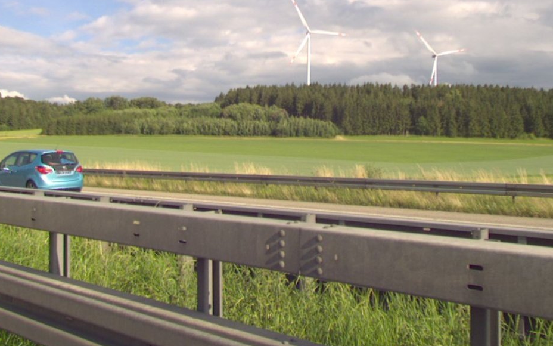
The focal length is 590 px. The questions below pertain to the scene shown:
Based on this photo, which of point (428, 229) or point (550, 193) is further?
point (550, 193)

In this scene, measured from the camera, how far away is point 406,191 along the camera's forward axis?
55.6ft

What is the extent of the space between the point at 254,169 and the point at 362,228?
31.8 feet

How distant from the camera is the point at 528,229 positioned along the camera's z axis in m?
11.9

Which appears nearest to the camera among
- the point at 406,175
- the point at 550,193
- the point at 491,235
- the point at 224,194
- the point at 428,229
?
the point at 491,235

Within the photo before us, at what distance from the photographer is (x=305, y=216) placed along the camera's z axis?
47.4 ft

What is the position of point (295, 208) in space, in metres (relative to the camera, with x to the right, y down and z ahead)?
(0.51, 0.93, 16.42)

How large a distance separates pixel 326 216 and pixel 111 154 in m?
6.68

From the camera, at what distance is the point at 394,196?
17041 mm

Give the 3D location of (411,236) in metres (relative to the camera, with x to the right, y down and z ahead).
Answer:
(2.44, 1.11, 11.10)

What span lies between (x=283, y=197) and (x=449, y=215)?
19.2ft

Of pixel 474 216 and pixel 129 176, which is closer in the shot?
pixel 474 216

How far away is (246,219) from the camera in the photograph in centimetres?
1383

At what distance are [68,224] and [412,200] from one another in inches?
357

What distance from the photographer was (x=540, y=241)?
10277 mm

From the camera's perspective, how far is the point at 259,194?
796 inches

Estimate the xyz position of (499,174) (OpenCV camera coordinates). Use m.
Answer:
(5.86, 0.01, 16.14)

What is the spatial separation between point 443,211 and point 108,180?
9159mm

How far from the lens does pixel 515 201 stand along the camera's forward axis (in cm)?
1555

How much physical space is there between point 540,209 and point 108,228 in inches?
395

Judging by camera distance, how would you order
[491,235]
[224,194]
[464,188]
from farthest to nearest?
[224,194], [464,188], [491,235]

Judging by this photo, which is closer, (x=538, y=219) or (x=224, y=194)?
(x=538, y=219)

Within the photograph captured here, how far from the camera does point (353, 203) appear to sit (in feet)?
58.1
